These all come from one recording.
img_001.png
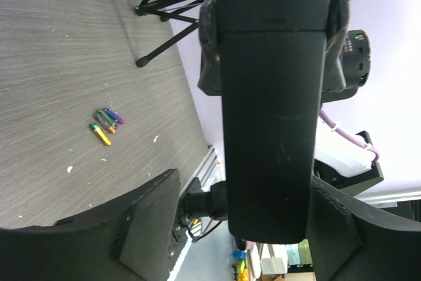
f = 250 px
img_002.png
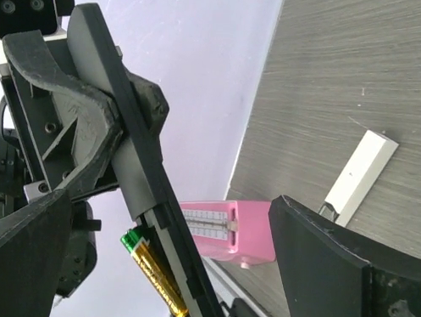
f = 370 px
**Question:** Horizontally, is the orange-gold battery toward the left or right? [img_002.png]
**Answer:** left

